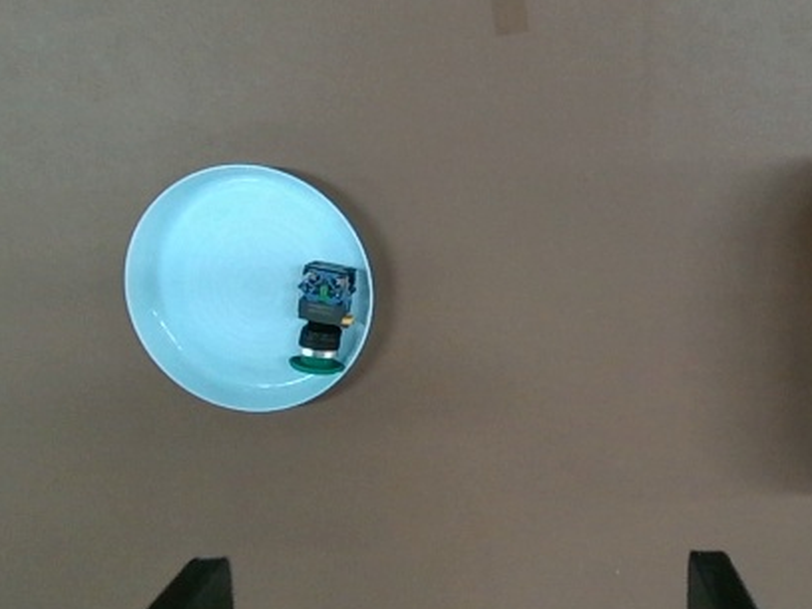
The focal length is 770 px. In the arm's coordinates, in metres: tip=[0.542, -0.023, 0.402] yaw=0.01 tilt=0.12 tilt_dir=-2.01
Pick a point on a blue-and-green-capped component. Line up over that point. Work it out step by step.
Blue-and-green-capped component: pixel (325, 313)
Spot straight below the gripper: (529, 251)
Error right in the picture ≈ -0.144 m
Error up in the picture ≈ -0.039 m
Picture right, in the arm's axes = (cos(yaw), sin(yaw)) = (cos(0.01), sin(0.01)) = (1.000, 0.010)
Picture up, in the arm's axes = (-sin(yaw), cos(yaw)) = (-0.010, 1.000)
Move = error right × picture right + error up × picture up = -0.144 × (1.000, 0.010) + (-0.039) × (-0.010, 1.000) = (-0.144, -0.040) m
New position = tip + move = (0.542, -0.023) + (-0.144, -0.040) = (0.398, -0.063) m
Distance to move = √((-0.144)² + (-0.040)²) = 0.149 m
Already lined up (within 0.02 m)? 0.149 ≥ 0.02, so no
